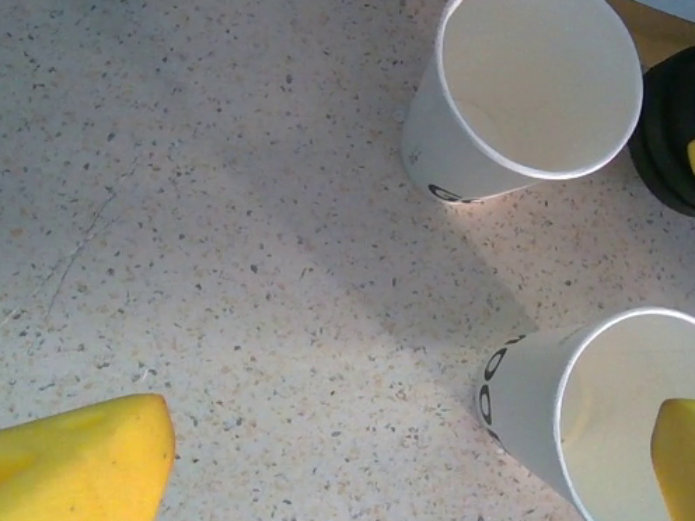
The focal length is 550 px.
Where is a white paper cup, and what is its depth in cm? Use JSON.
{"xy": [576, 402], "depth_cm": 30.3}
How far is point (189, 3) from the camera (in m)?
0.292
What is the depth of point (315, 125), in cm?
29.8
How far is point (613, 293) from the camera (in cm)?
32.4
